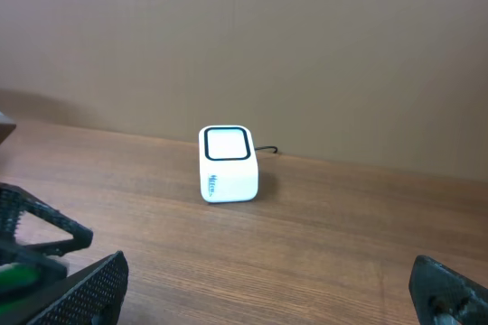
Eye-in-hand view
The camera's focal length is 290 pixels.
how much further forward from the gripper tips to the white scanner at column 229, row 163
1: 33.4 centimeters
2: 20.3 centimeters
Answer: 1
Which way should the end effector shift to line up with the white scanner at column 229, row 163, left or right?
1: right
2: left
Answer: 2
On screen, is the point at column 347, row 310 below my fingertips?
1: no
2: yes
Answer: 2
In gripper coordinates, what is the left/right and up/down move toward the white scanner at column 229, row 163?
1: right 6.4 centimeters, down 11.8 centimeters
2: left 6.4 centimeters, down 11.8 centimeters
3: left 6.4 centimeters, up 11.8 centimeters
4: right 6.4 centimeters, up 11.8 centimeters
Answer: 2
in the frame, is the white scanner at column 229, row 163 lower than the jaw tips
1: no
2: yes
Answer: 1
